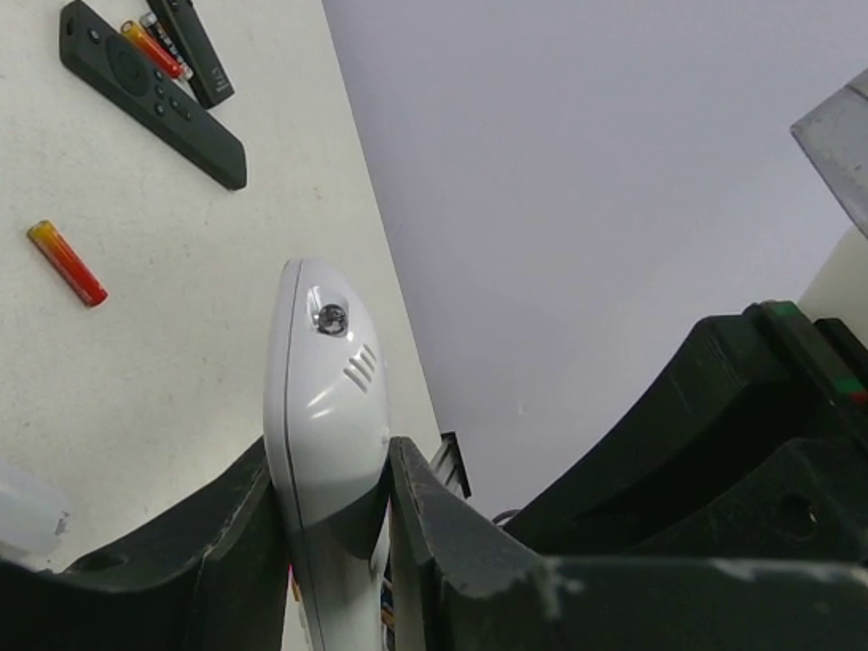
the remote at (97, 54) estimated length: 14.9 cm
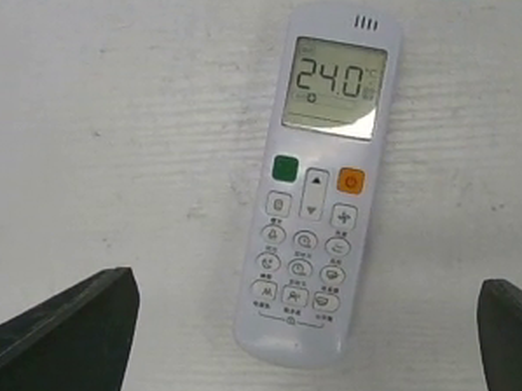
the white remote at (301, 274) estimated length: 14.4 cm
